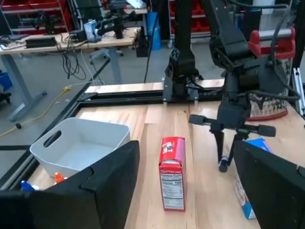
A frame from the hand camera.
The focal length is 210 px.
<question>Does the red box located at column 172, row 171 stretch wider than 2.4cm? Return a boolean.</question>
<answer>True</answer>
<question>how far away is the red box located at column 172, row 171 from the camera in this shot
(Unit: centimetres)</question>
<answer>33cm</answer>
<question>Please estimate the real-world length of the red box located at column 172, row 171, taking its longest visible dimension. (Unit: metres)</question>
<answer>0.14m</answer>
